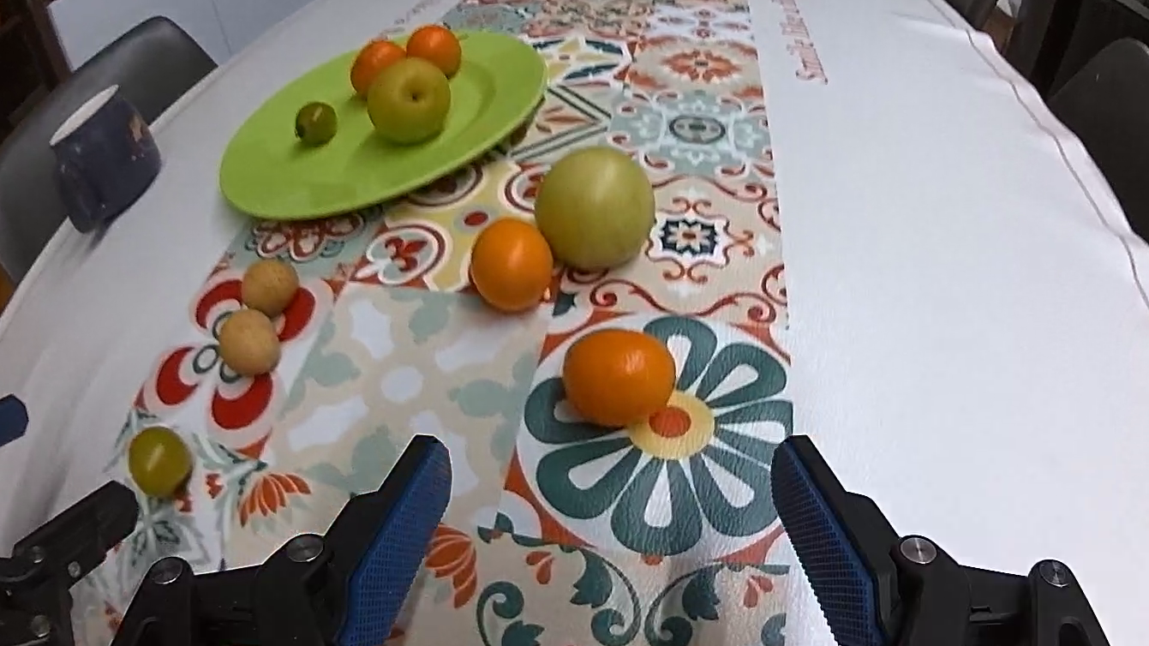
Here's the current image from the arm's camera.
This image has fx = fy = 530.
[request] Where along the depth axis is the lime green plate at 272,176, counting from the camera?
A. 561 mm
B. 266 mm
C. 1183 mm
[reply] B.
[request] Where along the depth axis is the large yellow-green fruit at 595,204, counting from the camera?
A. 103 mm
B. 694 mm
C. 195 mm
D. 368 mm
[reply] C.
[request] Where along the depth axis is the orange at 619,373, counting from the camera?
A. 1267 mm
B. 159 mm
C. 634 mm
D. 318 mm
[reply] B.
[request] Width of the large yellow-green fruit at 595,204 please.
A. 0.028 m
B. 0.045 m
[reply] B.
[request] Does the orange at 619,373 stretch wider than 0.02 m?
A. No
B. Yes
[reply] B.
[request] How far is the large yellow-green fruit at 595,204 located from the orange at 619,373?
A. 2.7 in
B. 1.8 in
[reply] A.
